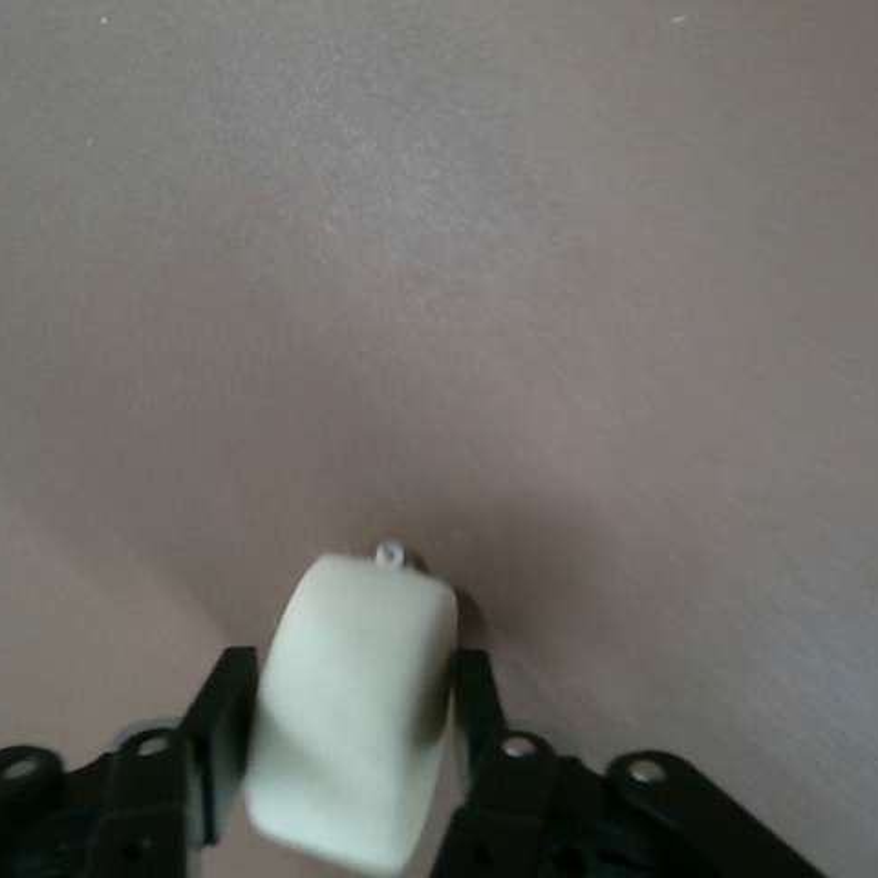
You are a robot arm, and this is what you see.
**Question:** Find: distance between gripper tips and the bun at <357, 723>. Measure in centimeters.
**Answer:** Distance from the claw tips to the bun at <357, 723> is estimated at 3.5 centimeters.

